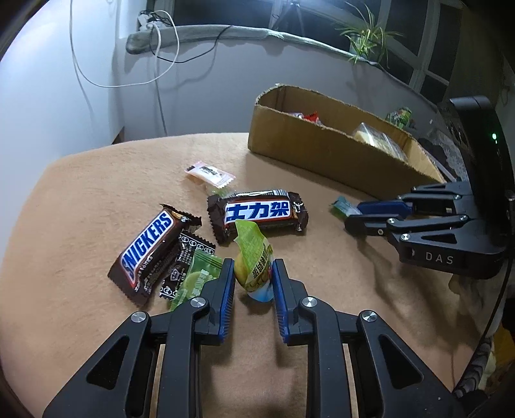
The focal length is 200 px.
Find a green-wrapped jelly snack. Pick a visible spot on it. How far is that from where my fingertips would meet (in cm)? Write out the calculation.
Where the fingertips would meet: at (253, 265), depth ≈ 13.1 cm
Green-wrapped jelly snack: at (254, 257), depth ≈ 9.9 cm
Forward = object depth - fingertip depth = 9.9 - 13.1 = -3.2 cm
Right of the fingertips ≈ 0.0 cm
Down from the fingertips ≈ -1.2 cm
Straight-line distance = √(forward² + right² + down²) = √((-3.2)² + 0.0² + (-1.2)²) = 3.4 cm
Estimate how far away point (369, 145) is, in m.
0.163
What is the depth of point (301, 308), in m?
0.073
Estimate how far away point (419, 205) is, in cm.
13.7
